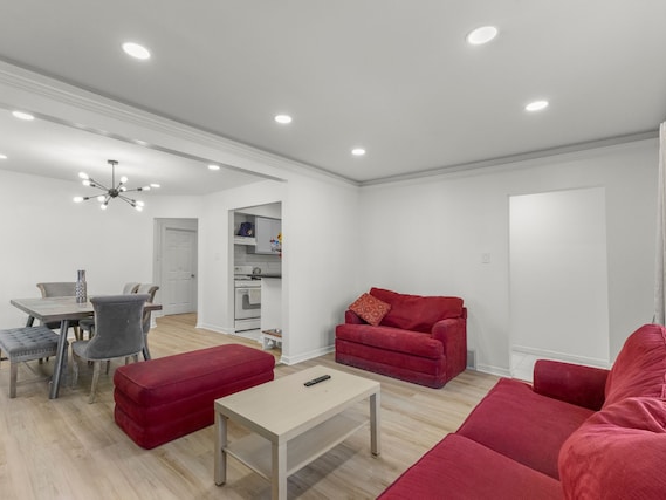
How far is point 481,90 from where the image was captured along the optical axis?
2337 millimetres

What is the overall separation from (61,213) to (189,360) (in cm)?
433

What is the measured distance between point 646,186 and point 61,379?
5777 millimetres

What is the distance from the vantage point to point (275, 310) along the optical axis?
4.84 meters

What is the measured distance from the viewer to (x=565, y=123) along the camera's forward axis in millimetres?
2906

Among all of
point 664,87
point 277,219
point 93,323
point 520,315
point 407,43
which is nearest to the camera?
point 407,43

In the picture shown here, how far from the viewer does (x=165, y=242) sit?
719cm

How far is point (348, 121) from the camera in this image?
2.85 metres

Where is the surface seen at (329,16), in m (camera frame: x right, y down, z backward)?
(-0.02, -1.14, -1.61)

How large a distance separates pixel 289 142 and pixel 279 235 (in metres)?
3.89

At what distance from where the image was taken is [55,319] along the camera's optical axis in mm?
2962

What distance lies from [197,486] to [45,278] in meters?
4.92

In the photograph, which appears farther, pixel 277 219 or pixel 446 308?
pixel 277 219

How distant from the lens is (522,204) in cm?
446

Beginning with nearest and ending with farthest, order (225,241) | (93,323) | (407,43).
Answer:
(407,43) < (93,323) < (225,241)

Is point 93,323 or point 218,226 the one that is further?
point 218,226

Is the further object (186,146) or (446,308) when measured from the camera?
(446,308)

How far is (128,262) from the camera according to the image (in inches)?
235

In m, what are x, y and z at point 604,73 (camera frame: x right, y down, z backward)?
(1.72, -1.12, -2.14)

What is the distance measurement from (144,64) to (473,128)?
2618 millimetres

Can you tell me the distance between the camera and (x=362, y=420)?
2.15 metres

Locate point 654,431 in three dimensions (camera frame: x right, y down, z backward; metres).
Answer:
(0.81, 0.46, -0.85)

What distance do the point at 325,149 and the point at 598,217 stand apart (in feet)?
11.0
